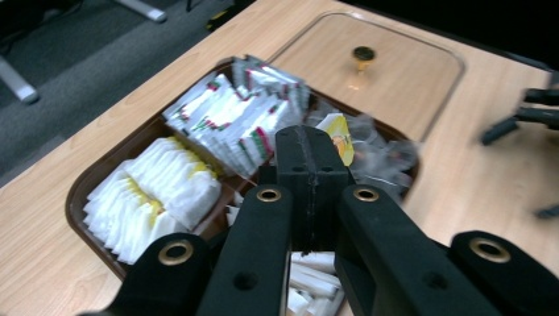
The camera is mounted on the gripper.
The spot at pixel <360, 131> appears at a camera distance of 0.279 m.
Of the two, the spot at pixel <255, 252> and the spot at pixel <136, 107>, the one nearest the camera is the spot at pixel <255, 252>.
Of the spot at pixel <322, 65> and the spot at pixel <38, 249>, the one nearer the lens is the spot at pixel <38, 249>.
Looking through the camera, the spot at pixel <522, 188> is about 0.313 m away.
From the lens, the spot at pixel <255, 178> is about 0.276 m away.
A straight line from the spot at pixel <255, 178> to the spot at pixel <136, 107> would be 0.237 m long.
